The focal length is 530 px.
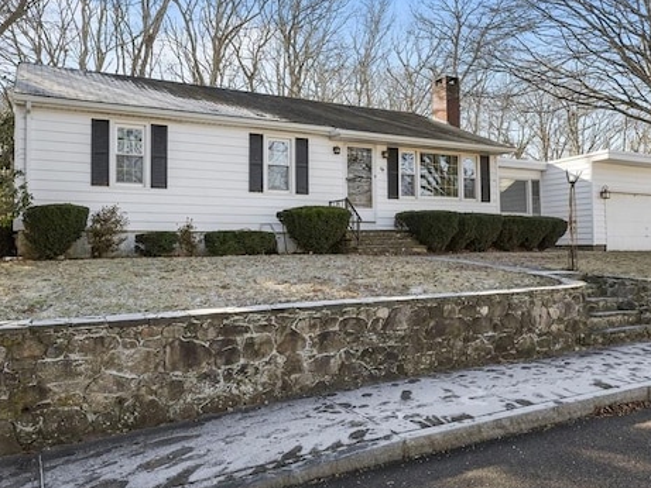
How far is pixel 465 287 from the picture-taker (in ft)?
23.6

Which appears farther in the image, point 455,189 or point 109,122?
point 455,189

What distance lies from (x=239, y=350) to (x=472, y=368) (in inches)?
107

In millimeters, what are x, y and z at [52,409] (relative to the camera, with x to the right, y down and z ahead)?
(-2126, 1291, 4250)

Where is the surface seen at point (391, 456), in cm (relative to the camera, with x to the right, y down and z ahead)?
(48, 154, 391)

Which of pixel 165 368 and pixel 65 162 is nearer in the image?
pixel 165 368

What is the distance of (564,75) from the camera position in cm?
1278

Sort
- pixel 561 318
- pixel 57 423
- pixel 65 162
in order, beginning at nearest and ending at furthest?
1. pixel 57 423
2. pixel 561 318
3. pixel 65 162

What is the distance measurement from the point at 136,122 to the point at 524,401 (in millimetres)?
9768

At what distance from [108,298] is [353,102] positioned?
2244 cm

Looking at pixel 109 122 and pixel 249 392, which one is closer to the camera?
pixel 249 392

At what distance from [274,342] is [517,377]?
103 inches

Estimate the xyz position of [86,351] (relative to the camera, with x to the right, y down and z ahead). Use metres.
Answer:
(-1.93, 0.87, 4.39)

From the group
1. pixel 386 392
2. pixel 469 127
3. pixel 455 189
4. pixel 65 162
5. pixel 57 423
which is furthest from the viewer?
pixel 469 127

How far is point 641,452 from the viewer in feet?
12.7

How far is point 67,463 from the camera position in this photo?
12.8ft

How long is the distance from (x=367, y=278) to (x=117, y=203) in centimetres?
619

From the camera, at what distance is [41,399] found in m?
4.23

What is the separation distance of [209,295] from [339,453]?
9.31 ft

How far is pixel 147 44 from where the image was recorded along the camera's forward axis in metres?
22.8

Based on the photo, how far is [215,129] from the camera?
40.0ft

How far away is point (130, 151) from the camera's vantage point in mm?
11471

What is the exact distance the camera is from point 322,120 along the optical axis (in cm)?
1392
